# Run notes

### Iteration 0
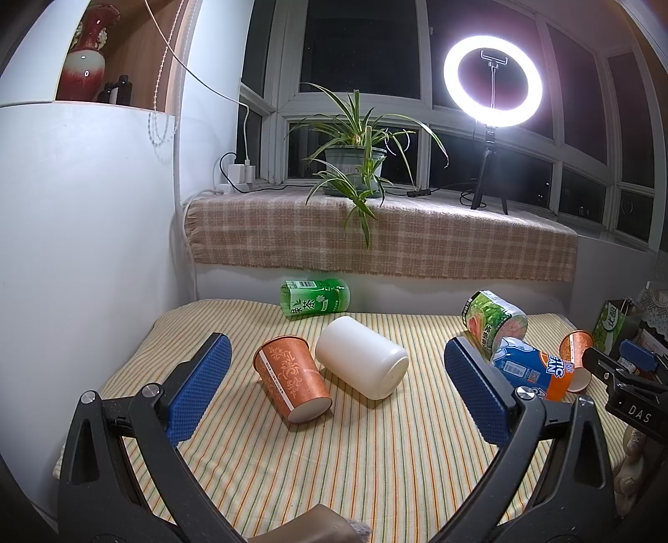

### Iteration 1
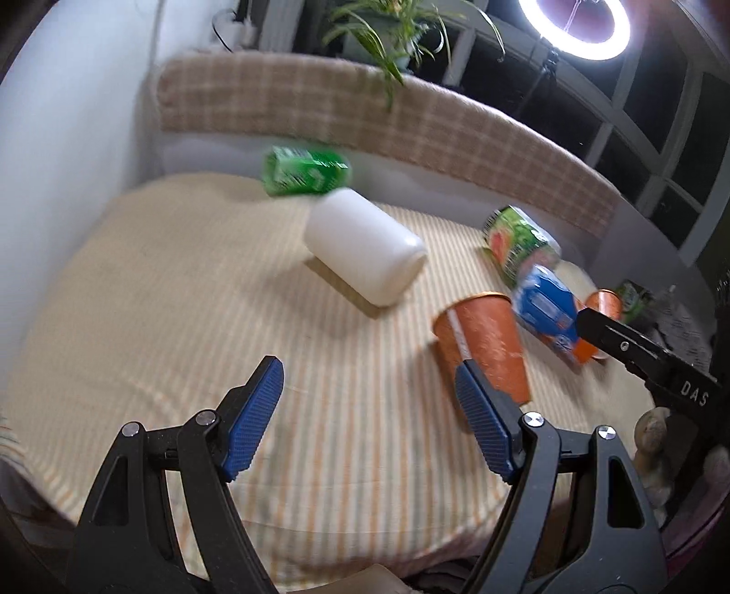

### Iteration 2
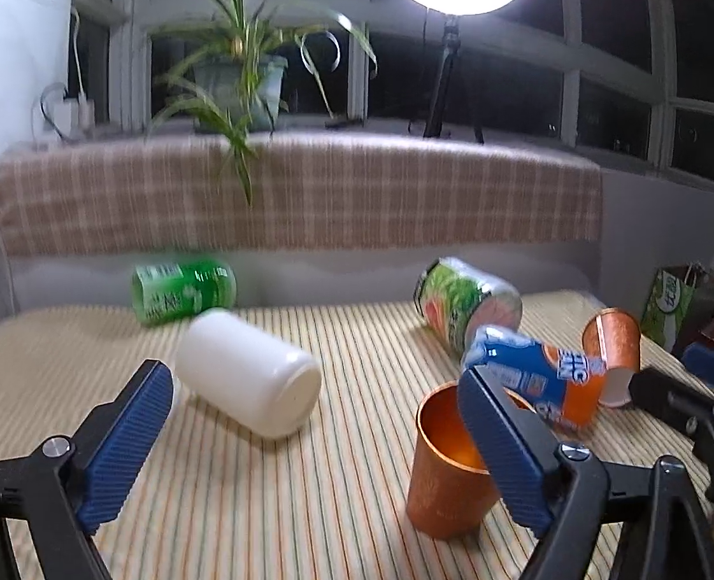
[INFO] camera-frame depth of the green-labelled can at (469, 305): 36cm
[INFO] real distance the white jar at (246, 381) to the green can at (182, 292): 20cm
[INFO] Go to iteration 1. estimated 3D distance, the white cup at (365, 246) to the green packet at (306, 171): 19cm
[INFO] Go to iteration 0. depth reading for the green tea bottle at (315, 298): 44cm
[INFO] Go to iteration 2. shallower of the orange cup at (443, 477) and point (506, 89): the orange cup at (443, 477)
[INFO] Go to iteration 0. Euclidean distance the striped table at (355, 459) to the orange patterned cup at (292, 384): 10cm
